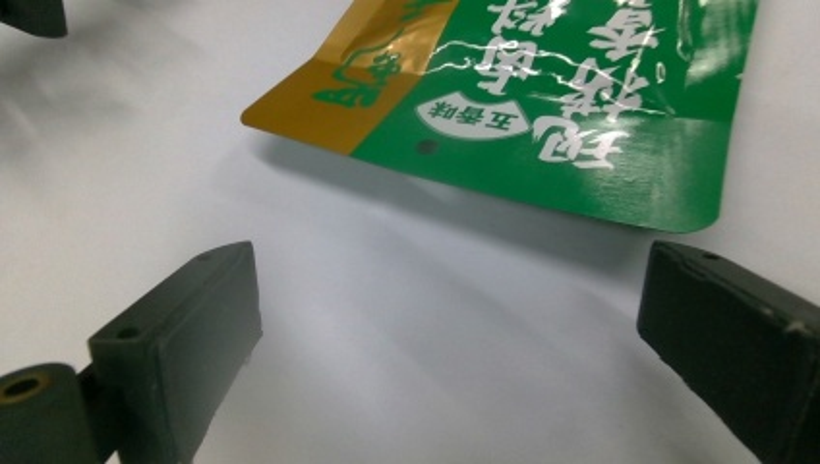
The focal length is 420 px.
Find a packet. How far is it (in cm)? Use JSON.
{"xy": [550, 103], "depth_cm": 14.1}
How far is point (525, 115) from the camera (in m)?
0.141
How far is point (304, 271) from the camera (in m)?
0.146
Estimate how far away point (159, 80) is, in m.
0.224
